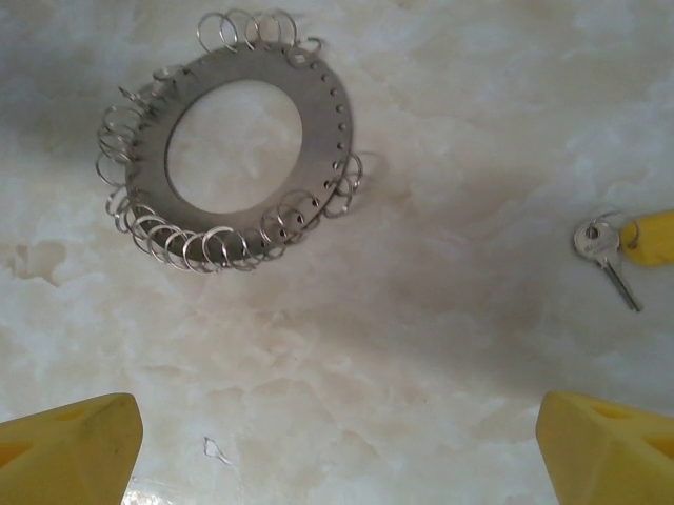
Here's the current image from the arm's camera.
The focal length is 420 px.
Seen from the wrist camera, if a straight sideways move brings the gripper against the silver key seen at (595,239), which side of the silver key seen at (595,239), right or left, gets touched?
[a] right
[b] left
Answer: [b] left
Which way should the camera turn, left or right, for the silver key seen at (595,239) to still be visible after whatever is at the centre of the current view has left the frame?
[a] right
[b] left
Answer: [a] right
